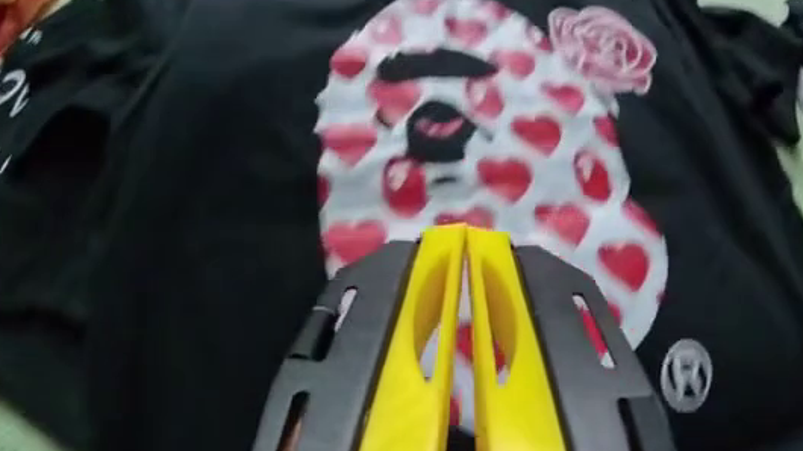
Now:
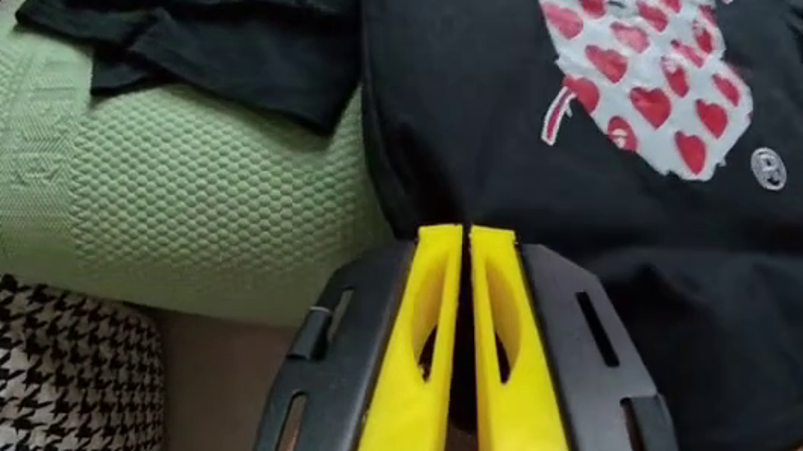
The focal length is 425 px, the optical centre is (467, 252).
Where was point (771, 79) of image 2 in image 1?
[703, 207]
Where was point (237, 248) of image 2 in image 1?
out of view
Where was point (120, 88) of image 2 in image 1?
out of view
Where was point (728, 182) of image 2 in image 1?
hidden
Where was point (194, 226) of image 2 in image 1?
out of view
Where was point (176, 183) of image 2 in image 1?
out of view
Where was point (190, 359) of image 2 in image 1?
out of view
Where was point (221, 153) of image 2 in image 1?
out of view
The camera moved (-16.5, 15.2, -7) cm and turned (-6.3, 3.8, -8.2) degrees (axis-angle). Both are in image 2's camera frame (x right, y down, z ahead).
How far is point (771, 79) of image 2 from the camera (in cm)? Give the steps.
Match in image 1: (703, 207)
Lens distortion: too large to triangulate
Estimated depth ≈ 38.5 cm
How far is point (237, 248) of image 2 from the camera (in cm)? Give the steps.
Match in image 1: out of view, so can't triangulate
Estimated depth ≈ 24.8 cm
